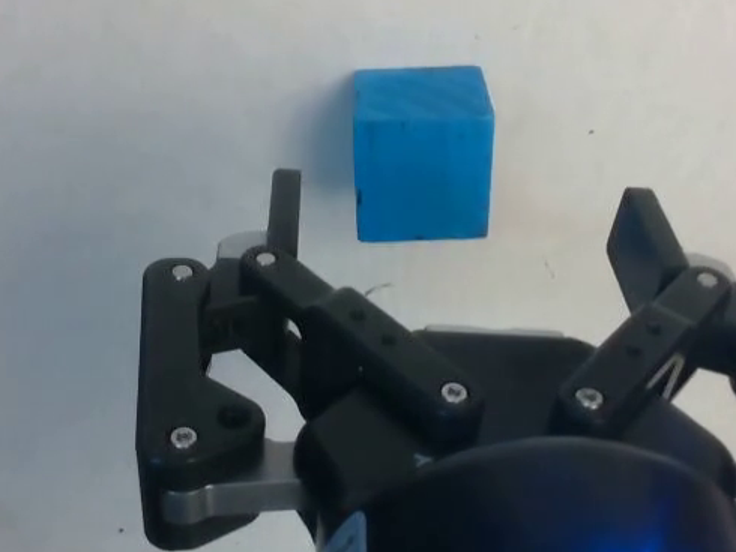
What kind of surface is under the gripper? A plain, whitish flat surface
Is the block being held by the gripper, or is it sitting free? The block is sitting free, not held by the gripper.
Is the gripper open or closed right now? Open
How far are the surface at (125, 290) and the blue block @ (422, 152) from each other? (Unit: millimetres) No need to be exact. 166mm
